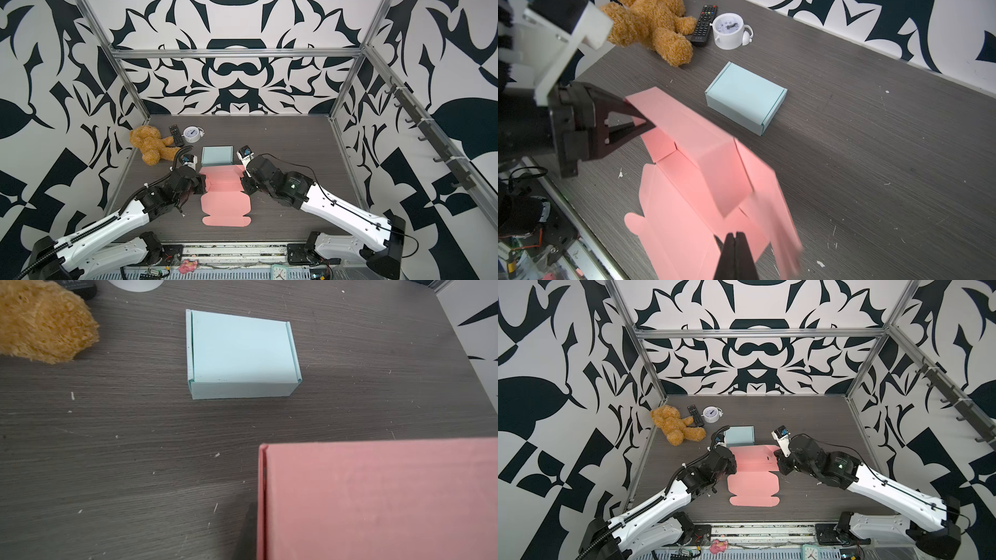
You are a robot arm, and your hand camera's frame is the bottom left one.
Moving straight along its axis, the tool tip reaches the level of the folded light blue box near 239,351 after 20 centimeters.
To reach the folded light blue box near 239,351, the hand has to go left.
